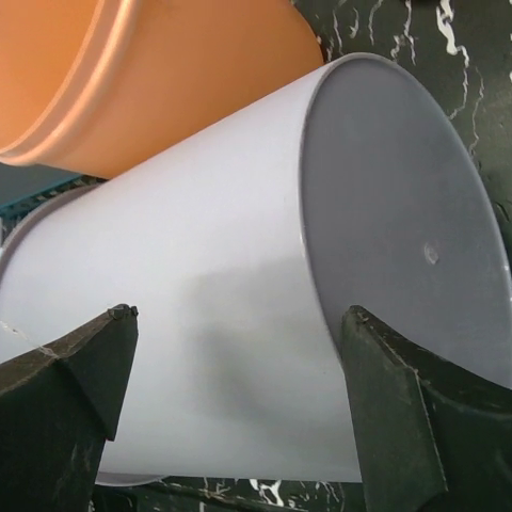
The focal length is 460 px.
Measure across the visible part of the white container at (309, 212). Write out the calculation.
Physical size ~ 16.4 cm
Edges: (177, 145), (342, 480)
Apparent size = sqrt((342 - 177)**2 + (480 - 145)**2) = 373 px
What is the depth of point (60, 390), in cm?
9.2
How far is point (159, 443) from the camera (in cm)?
21.8
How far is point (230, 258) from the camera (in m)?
0.171
